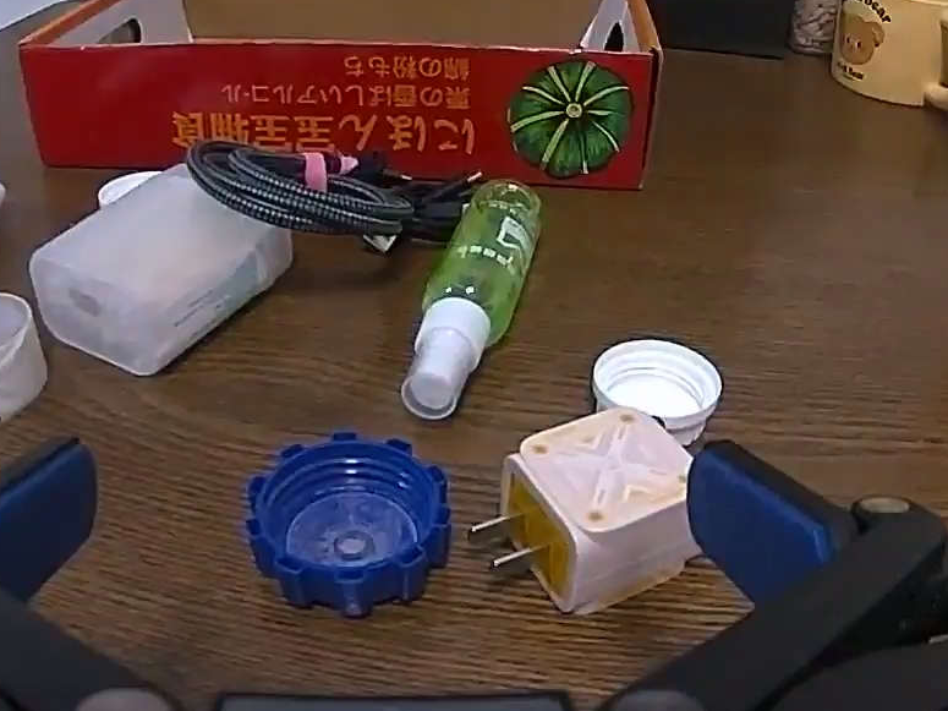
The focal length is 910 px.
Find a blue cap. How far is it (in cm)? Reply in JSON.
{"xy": [351, 520], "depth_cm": 23.6}
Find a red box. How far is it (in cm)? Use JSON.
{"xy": [345, 108], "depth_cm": 43.5}
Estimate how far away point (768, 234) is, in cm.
39.5
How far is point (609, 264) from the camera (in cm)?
37.4
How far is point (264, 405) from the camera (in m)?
0.297
